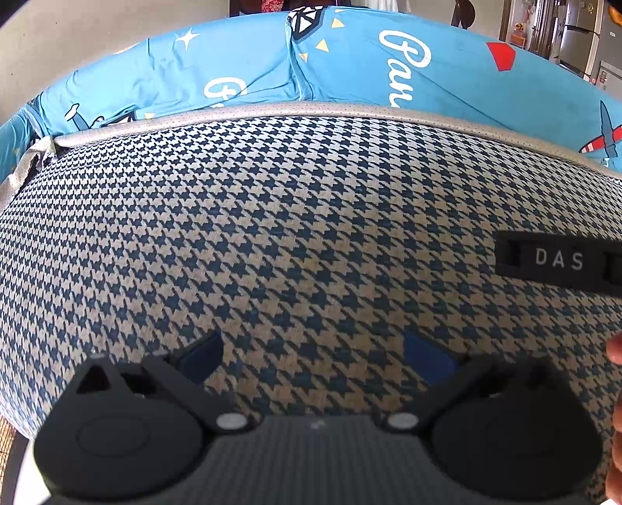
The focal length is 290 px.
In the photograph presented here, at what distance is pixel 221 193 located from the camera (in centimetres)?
29.8

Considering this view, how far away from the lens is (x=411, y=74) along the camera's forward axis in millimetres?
308

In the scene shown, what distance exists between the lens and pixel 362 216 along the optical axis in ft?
0.893

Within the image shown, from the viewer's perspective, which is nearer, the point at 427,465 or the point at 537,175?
the point at 427,465

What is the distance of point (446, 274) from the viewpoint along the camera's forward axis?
23.3cm

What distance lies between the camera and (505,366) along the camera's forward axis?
0.253 ft

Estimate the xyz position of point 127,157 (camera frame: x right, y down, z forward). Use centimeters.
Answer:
(-30.2, -17.6, 36.5)

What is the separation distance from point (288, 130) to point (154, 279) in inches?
10.14

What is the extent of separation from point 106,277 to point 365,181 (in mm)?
294

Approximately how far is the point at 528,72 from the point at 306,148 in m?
0.345

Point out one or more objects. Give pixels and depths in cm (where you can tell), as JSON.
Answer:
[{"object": "blue cover", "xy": [350, 66], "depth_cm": 32.0}, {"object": "black bar", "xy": [560, 259]}]

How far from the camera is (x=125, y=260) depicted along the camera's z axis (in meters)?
0.254

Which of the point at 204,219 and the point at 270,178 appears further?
the point at 270,178

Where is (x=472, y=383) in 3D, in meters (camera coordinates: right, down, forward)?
(0.045, 0.034, 0.071)

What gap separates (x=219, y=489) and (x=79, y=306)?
0.957 ft

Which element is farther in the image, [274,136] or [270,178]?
[274,136]

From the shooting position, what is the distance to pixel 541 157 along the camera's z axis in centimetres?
34.1

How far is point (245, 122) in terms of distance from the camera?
15.06 inches
